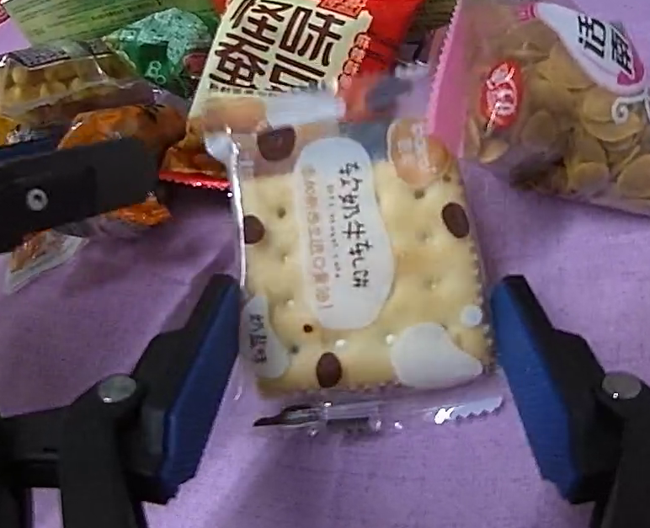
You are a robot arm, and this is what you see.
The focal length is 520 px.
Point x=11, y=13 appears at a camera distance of 234 millimetres.
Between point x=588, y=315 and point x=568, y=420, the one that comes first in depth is point x=568, y=420.
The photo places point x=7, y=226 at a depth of 102 millimetres.
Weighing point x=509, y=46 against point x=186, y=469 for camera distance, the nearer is point x=186, y=469.
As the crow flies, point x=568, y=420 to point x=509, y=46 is 77 millimetres.
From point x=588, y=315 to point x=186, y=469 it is 93 millimetres.
